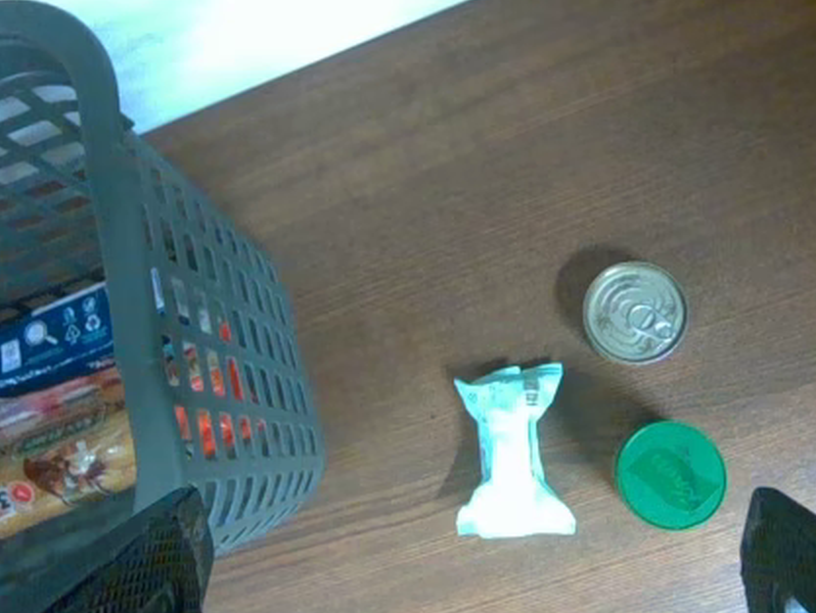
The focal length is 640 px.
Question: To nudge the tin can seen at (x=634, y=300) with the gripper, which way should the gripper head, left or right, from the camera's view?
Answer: right

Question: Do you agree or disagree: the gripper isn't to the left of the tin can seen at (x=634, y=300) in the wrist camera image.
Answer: disagree

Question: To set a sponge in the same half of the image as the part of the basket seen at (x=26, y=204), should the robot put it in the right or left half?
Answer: left

